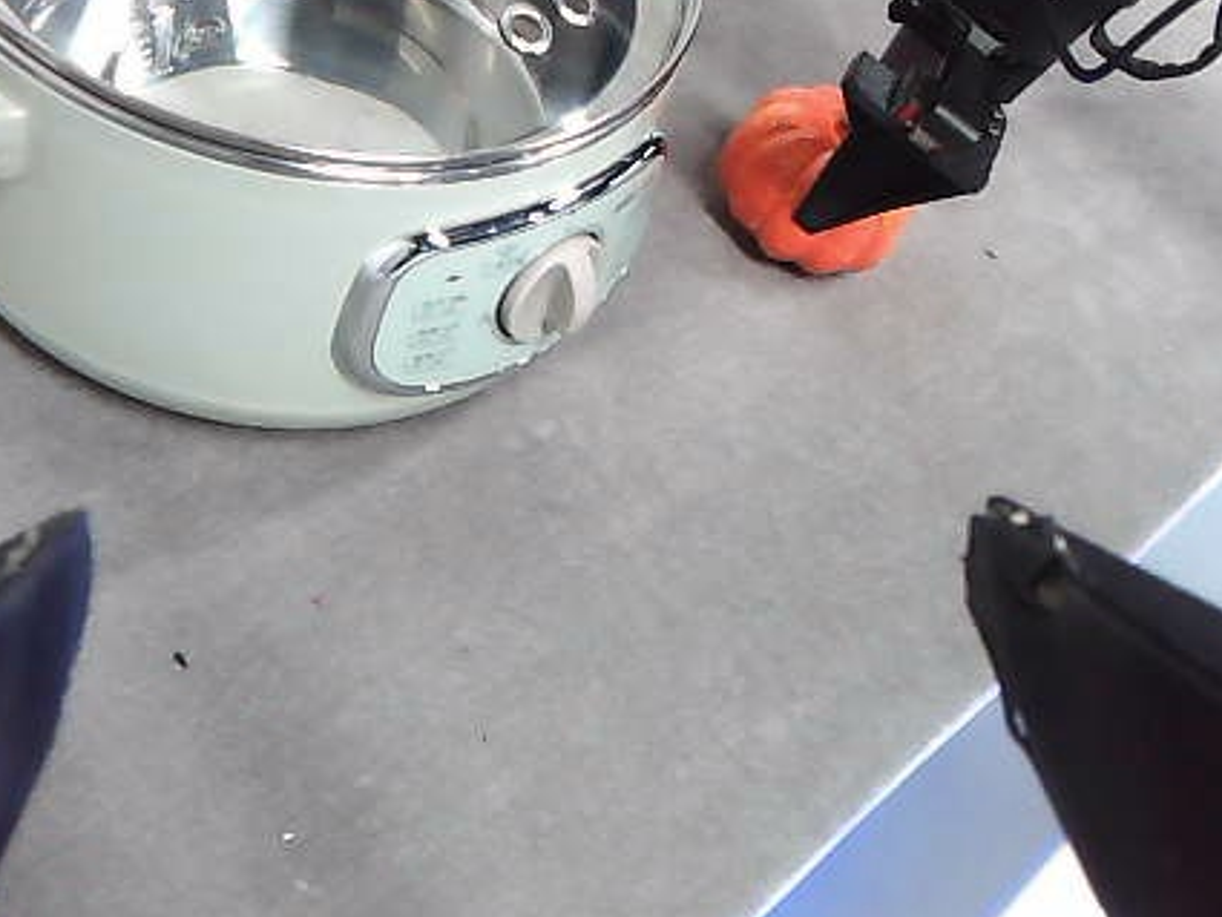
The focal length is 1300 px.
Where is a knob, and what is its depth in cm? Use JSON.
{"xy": [550, 297], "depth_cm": 38.6}
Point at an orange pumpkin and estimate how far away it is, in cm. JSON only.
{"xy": [792, 130], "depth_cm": 51.9}
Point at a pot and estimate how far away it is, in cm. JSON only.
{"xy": [294, 1], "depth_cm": 51.0}
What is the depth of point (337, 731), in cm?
37.7
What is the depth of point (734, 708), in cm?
41.2
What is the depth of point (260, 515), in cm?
41.5
